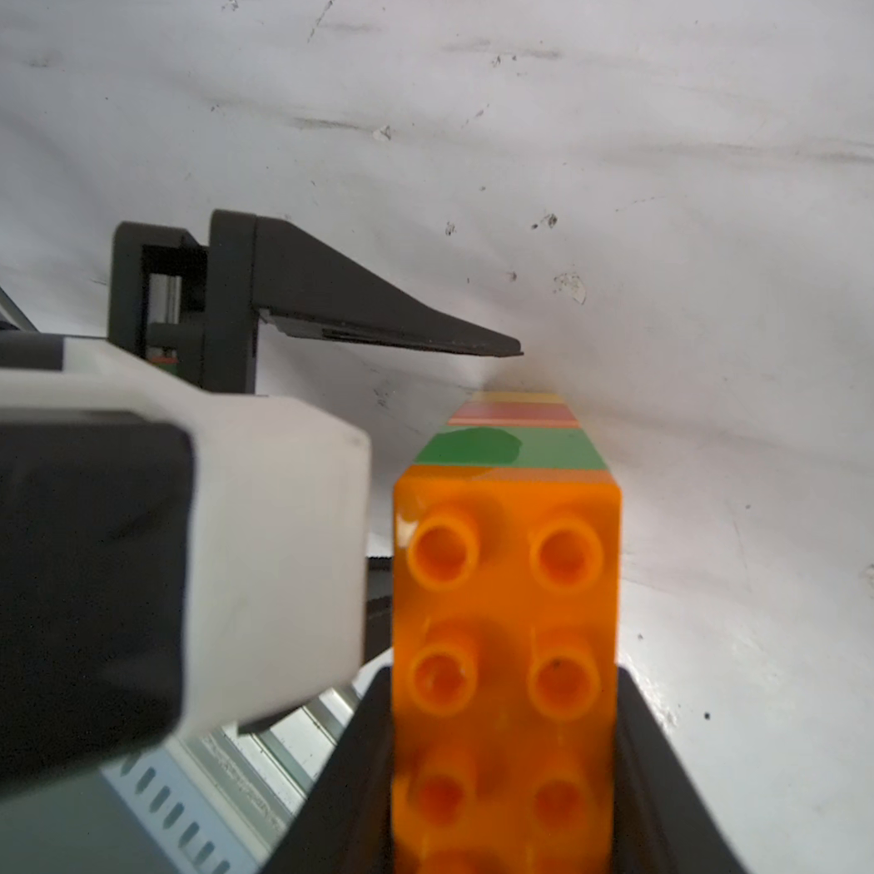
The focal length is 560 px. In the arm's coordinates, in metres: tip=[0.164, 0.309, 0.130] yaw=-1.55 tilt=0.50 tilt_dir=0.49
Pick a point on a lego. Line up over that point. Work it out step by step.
Lego: at (508, 569)
Where the gripper would land: (503, 711)
Offset right in the picture ≈ 0.005 m
Offset up in the picture ≈ 0.029 m
Picture right, in the arm's axes = (cos(yaw), sin(yaw)) = (cos(-1.55), sin(-1.55)) = (0.021, -1.000)
Picture up, in the arm's axes = (-sin(yaw), cos(yaw)) = (1.000, 0.021)
Move = offset right × picture right + offset up × picture up = 0.005 × (0.021, -1.000) + 0.029 × (1.000, 0.021) = (0.029, -0.004) m
Goal = tip + move = (0.164, 0.309) + (0.029, -0.004) = (0.193, 0.305) m
Distance to move = √(0.029² + (-0.004)²) = 0.029 m
Lined up to begin with (within 0.02 m)? 0.029 ≥ 0.02, so no
